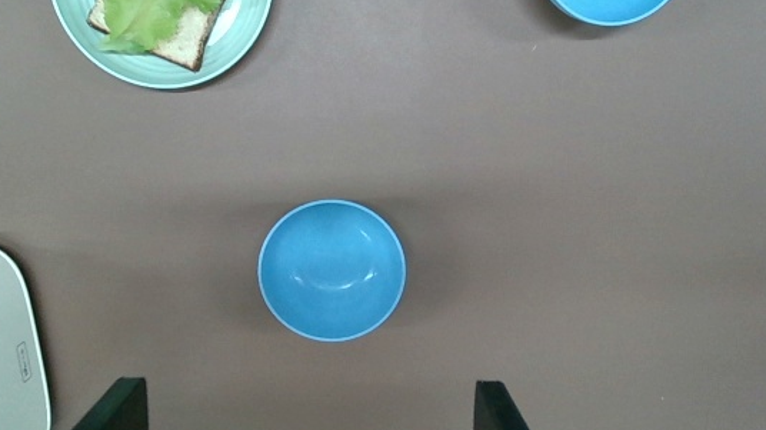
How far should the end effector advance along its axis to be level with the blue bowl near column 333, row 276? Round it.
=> That'd be 38 centimeters.
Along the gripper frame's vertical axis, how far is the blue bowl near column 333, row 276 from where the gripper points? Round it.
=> Shift 6 centimeters down.
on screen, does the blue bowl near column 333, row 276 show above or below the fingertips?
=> The blue bowl near column 333, row 276 appears above the fingertips in the image.
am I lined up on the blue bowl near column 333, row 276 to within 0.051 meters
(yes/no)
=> no
